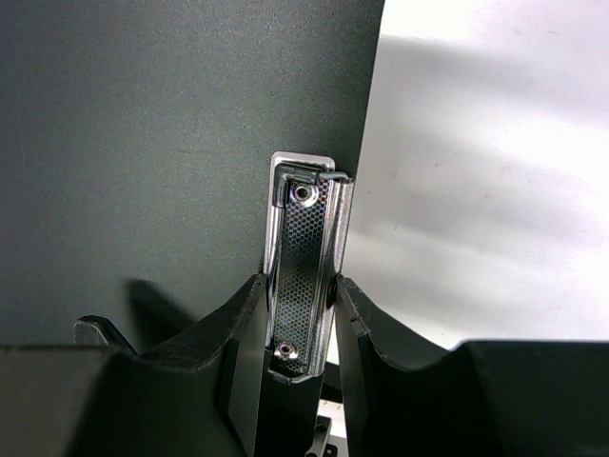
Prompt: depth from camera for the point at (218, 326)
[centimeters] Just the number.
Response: 8.9

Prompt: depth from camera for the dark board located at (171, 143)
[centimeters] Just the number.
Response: 13.2

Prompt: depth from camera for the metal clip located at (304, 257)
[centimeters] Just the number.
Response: 13.8

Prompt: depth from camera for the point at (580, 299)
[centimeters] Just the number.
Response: 34.3

